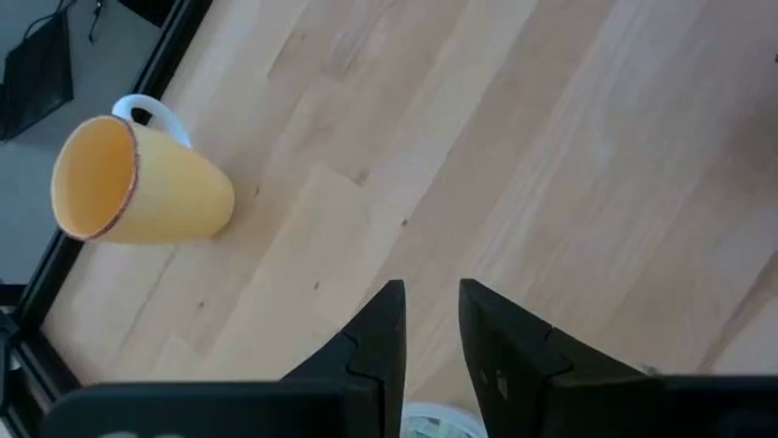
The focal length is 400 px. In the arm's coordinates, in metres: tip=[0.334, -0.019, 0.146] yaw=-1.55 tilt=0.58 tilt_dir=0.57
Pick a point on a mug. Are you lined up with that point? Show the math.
Mug: at (141, 192)
Going straight down, the gripper lands at: (487, 284)
Gap right in the picture ≈ -0.205 m
Gap up in the picture ≈ 0.059 m
Picture right, in the arm's axes = (cos(yaw), sin(yaw)) = (cos(-1.55), sin(-1.55)) = (0.021, -1.000)
Picture up, in the arm's axes = (-sin(yaw), cos(yaw)) = (1.000, 0.021)
Move = gap right * picture right + gap up * picture up = -0.205 * (0.021, -1.000) + 0.059 * (1.000, 0.021) = (0.055, 0.206) m
Goal = tip + move = (0.334, -0.019) + (0.055, 0.206) = (0.389, 0.187) m
Length of the move = sqrt(0.055^2 + 0.206^2) = 0.213 m
Lined up (within 0.02 m)? 0.213 >= 0.02, so no
